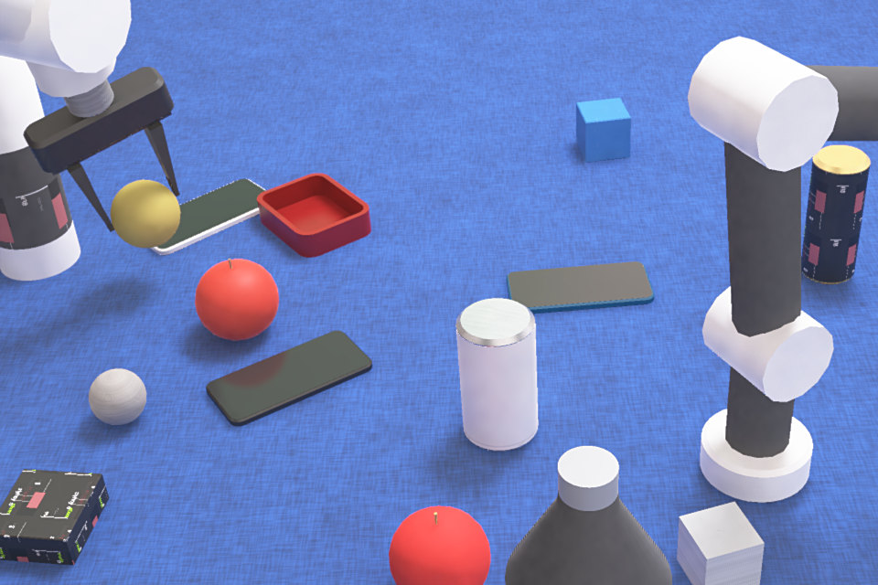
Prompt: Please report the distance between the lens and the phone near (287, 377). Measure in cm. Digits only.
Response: 119

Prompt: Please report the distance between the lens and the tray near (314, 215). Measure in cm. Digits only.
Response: 144

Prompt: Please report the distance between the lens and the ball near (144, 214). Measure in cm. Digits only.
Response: 127

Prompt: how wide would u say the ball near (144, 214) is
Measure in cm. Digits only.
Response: 7

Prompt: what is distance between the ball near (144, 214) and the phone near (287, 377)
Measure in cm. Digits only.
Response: 23

